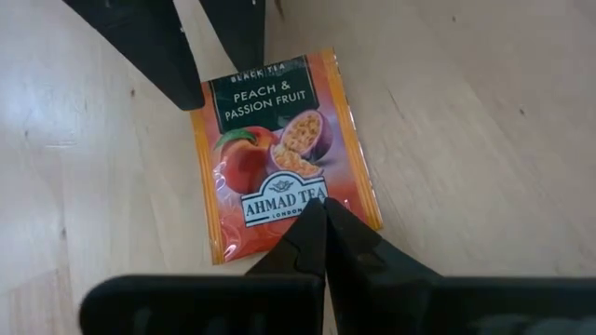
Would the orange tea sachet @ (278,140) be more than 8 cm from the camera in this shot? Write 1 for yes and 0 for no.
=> 1
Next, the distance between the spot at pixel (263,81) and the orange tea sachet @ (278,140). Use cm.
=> 2.6 cm
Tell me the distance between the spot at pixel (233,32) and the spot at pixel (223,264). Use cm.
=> 9.5 cm
